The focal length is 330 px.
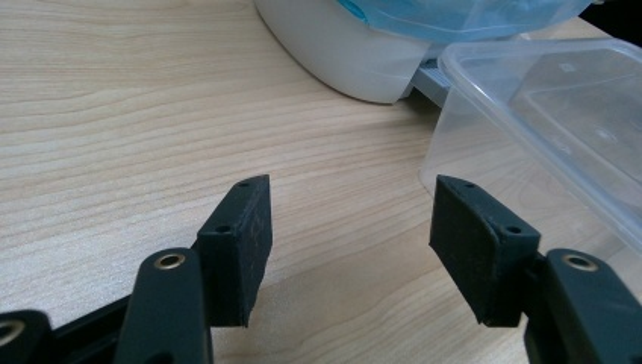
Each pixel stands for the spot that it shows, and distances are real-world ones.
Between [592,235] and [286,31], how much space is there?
187mm

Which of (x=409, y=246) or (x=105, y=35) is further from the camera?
(x=105, y=35)

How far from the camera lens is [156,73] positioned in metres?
0.175

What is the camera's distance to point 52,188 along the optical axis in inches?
4.75

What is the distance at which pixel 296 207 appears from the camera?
0.142 metres

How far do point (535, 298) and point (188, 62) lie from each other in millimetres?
193

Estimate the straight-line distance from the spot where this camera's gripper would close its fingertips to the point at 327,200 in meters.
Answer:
0.036

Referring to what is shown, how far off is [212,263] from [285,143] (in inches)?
4.00

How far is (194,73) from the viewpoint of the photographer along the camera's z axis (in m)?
0.182

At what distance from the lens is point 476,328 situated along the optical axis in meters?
0.126

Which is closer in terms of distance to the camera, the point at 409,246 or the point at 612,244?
the point at 612,244

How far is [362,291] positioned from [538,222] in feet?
0.211

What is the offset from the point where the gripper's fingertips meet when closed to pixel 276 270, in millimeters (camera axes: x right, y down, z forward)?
(-26, 25, 8)

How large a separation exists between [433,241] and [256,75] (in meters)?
0.145

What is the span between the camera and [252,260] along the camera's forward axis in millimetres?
80

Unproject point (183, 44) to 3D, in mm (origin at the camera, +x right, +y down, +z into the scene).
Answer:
(-83, -83, 198)

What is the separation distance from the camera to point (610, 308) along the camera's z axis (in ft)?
0.172

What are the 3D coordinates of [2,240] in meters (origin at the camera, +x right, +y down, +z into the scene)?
(-0.103, 0.019, 0.106)

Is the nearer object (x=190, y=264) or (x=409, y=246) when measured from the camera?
(x=190, y=264)

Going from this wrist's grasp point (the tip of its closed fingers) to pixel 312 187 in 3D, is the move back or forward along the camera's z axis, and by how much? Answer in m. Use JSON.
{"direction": "forward", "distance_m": 0.038}

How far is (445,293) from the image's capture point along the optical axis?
0.133 metres

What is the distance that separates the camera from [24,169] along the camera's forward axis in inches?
4.83

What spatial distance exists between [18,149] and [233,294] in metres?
0.119

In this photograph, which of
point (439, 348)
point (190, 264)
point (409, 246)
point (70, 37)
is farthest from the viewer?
point (70, 37)

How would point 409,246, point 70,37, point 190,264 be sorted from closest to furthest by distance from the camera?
point 190,264
point 409,246
point 70,37

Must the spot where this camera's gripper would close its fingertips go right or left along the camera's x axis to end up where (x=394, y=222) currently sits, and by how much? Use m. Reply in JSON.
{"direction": "right", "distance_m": 0.024}

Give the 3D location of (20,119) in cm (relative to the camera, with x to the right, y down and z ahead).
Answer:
(-12.5, -2.6, 13.6)
